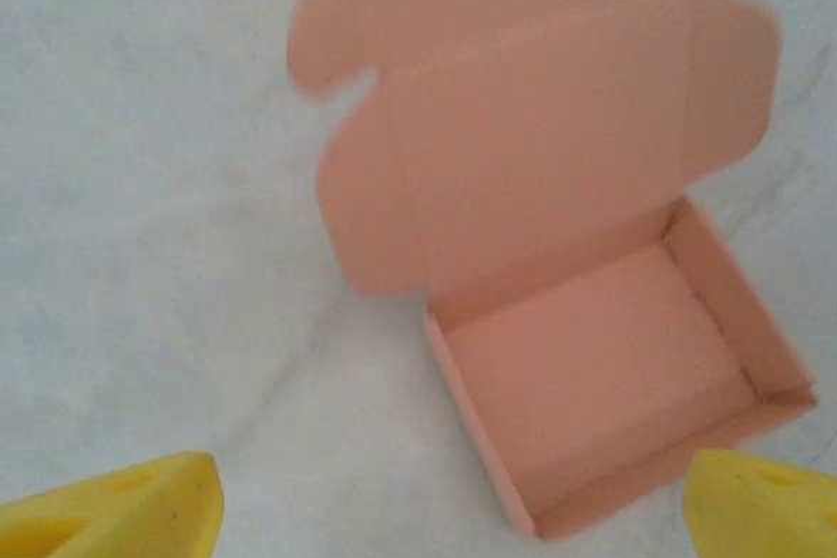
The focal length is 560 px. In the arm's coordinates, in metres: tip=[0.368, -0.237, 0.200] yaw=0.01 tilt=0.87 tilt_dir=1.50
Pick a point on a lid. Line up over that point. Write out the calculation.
Lid: pixel (541, 140)
Spot straight below the gripper: (412, 503)
Offset right in the image ≈ 0.047 m
Offset up in the image ≈ 0.138 m
Image right, in the arm's axes = (cos(yaw), sin(yaw)) = (cos(0.01), sin(0.01)) = (1.000, 0.010)
Image up, in the arm's axes = (-sin(yaw), cos(yaw)) = (-0.010, 1.000)
Move = offset right × image right + offset up × image up = 0.047 × (1.000, 0.010) + 0.138 × (-0.010, 1.000) = (0.046, 0.138) m
New position = tip + move = (0.368, -0.237) + (0.046, 0.138) = (0.414, -0.099) m
Distance to move = √(0.046² + 0.138²) = 0.145 m
Lined up already (within 0.02 m)? 0.145 ≥ 0.02, so no
